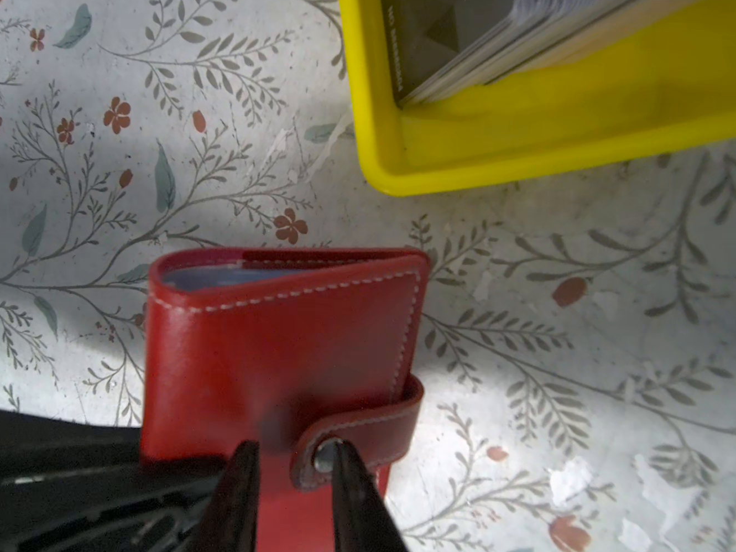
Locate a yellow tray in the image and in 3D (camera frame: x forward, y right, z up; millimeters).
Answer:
(589,116), at (130, 68, 48)

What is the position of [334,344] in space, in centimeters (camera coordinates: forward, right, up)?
(9.3, -0.9, -1.6)

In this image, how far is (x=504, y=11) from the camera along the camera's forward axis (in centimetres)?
8.9

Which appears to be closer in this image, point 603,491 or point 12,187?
point 603,491

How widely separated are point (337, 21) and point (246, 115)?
0.163ft

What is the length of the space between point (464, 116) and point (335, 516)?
0.393 ft

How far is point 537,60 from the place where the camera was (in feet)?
0.384

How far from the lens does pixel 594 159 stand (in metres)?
0.097

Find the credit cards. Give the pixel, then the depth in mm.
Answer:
(531, 0), 87 mm

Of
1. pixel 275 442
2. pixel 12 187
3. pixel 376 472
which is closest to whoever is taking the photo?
pixel 275 442

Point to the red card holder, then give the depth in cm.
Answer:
[278,350], 8.6 cm

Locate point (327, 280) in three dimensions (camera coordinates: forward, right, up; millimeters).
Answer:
(84, -10, -1)

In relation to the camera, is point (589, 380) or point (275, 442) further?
point (589, 380)

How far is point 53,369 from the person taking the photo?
18.5 centimetres

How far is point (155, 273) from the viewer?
7.4 centimetres

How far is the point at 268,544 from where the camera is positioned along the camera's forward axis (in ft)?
0.369

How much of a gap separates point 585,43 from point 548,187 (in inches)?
1.59

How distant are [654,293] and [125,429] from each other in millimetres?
163

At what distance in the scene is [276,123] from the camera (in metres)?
0.148

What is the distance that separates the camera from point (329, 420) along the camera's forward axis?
0.328 ft
